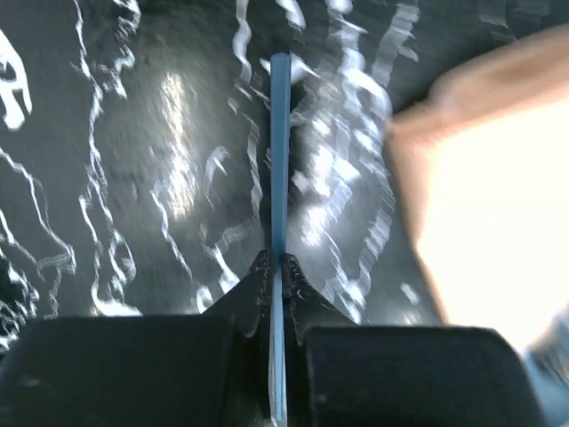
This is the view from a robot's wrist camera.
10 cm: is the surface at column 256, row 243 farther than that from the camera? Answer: Yes
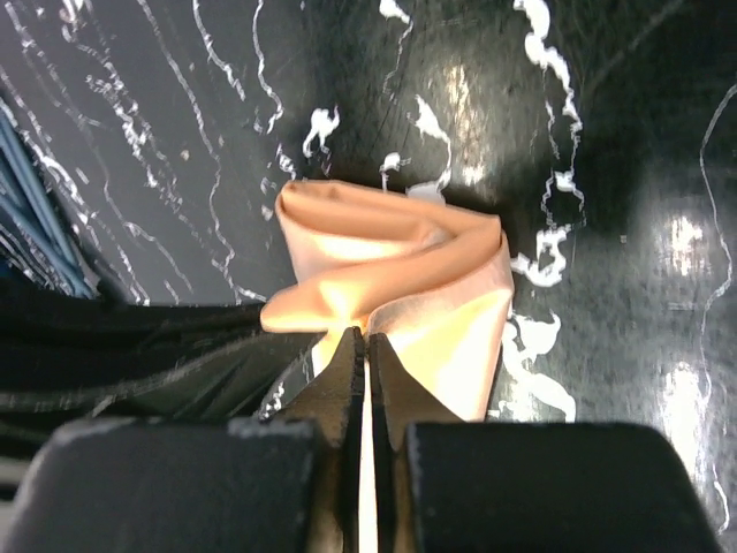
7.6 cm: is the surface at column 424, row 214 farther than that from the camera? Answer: Yes
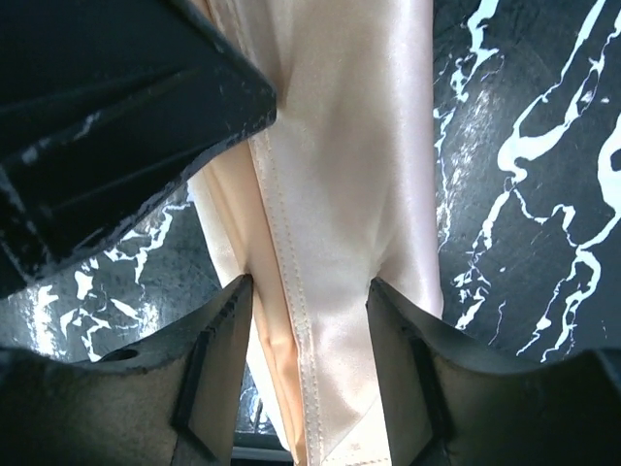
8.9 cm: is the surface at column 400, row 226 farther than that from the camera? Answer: Yes
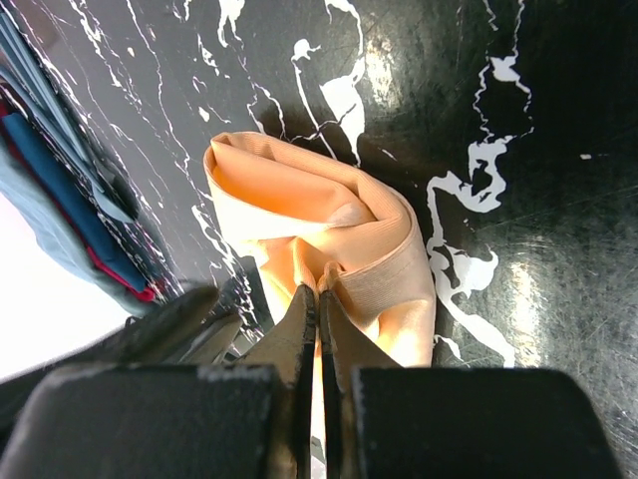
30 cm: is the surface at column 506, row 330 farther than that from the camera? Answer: No
